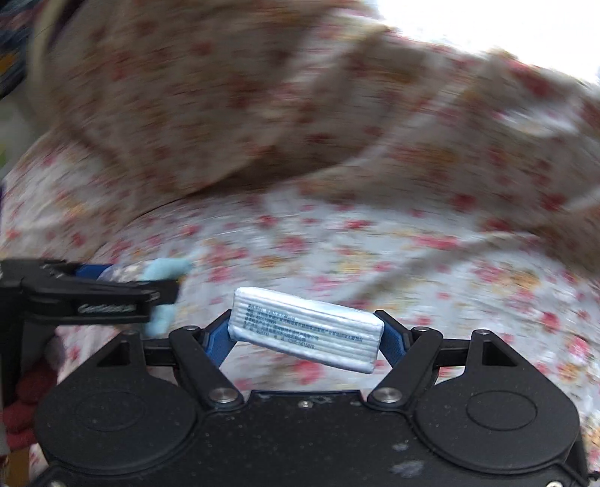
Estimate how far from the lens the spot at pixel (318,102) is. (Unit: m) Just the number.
0.288

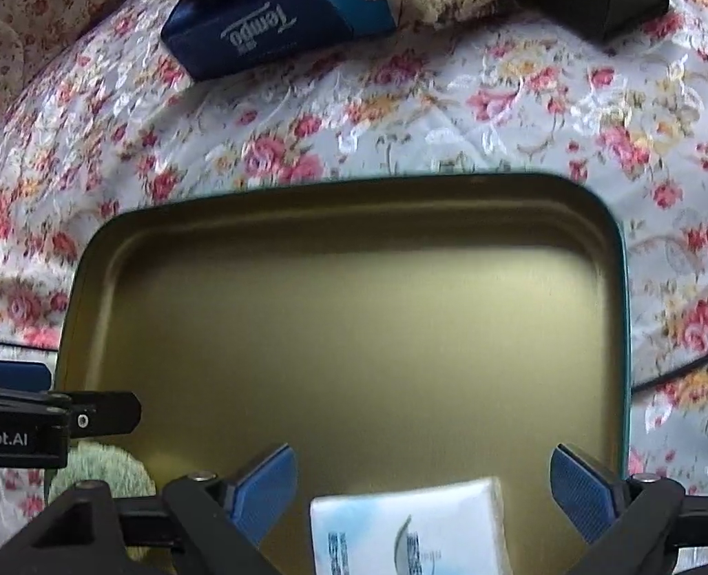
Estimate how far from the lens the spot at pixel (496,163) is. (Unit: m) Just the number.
0.248

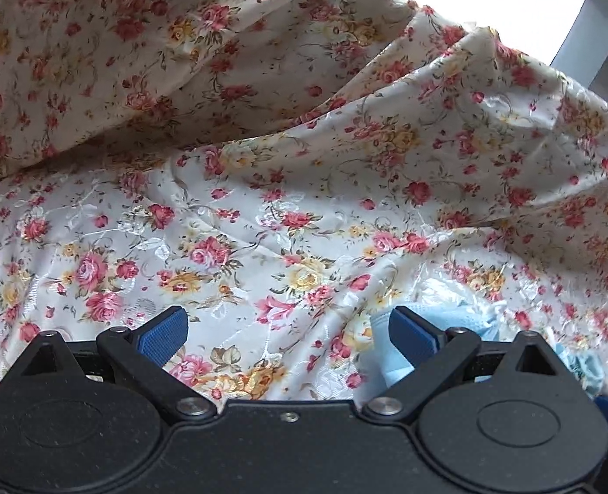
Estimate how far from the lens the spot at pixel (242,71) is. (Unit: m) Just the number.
0.248

